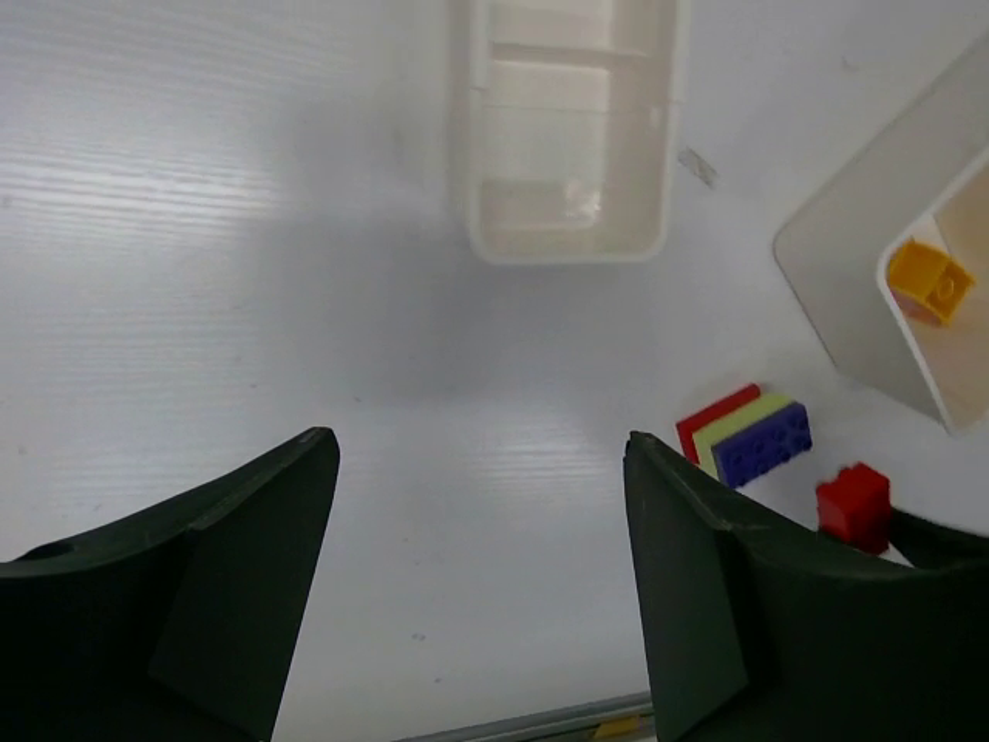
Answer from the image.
**Which is closer to the gripper's fingertips, the narrow white container at (567, 84) or the lime green lego at (767, 405)?**
the narrow white container

**What horizontal direction, left or right, takes the narrow white container at (567, 84) to the red lego at (853, 503) in this picture?**
right

**Is the narrow white container at (567, 84) down or up from the red lego at (853, 503), going by the image?**
up

**Would the fingertips end up beyond the red lego at (853, 503) if the gripper moved forward exactly 30 millimeters?**
no

